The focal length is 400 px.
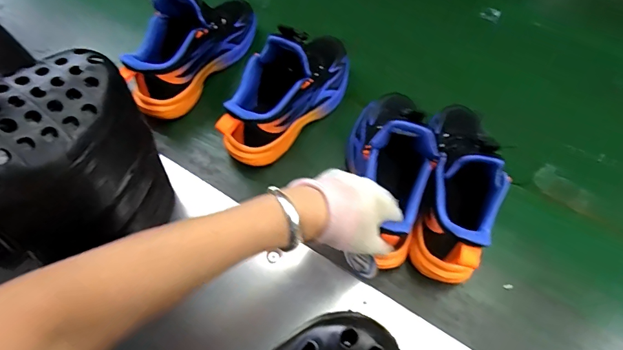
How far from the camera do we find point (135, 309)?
27.4 centimetres

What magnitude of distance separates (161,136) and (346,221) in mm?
361

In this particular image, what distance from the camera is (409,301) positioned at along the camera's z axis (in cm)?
47.4

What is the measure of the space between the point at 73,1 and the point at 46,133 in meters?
0.72

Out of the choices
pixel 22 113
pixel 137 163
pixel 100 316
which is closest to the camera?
pixel 100 316

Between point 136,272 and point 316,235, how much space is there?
0.14 metres

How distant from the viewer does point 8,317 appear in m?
0.22

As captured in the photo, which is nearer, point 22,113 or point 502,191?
point 22,113

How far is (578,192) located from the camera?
1.863 feet

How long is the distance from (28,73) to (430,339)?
45.9 cm

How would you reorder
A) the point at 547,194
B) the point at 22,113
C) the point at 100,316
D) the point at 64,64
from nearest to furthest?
the point at 100,316
the point at 22,113
the point at 64,64
the point at 547,194

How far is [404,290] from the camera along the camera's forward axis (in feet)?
1.57

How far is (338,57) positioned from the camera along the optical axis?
60.0 centimetres

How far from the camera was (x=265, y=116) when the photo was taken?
19.23 inches

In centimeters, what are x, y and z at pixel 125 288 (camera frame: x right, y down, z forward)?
(-12.3, 7.5, 26.2)

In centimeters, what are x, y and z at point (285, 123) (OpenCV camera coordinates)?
(-3.4, -6.7, 52.3)

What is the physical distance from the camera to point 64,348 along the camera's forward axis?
0.24 meters

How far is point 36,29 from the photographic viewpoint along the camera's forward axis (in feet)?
2.50

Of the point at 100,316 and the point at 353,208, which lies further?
the point at 353,208

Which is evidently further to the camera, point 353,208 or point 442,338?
point 442,338

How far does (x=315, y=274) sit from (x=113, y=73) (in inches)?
12.17

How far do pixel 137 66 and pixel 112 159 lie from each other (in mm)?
200

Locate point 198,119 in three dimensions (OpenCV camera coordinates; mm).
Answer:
(-174, -86, 611)
